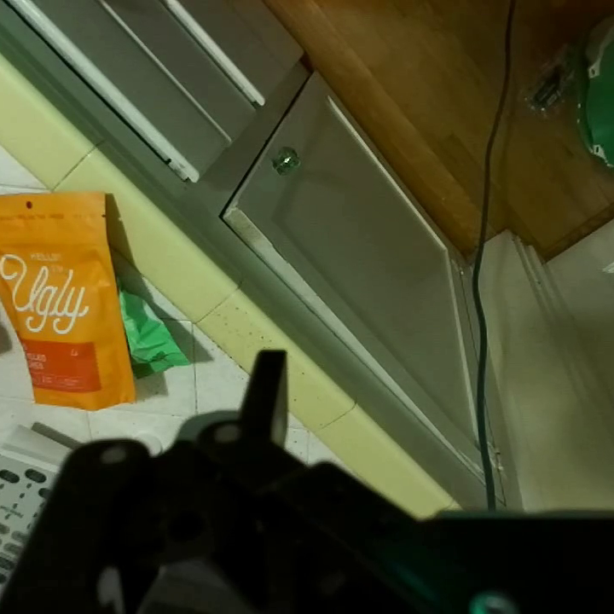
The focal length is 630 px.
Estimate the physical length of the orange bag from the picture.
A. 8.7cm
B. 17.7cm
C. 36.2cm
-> B
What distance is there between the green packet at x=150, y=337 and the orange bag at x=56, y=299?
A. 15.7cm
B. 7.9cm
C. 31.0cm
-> B
